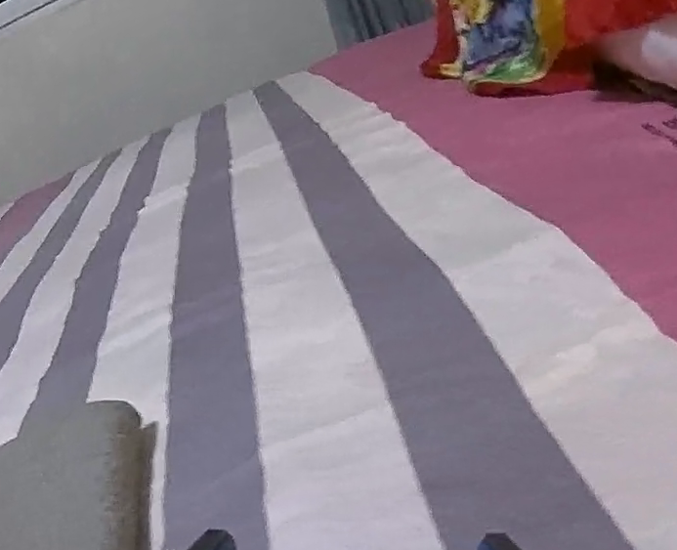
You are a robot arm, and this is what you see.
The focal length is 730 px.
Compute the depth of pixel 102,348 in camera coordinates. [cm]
about 44.8 cm
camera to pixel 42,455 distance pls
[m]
about 0.309 m
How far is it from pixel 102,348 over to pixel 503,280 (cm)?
about 25.8 cm
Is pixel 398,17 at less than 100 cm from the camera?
no
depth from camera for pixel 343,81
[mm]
about 1027 mm
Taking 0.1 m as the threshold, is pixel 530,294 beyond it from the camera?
yes
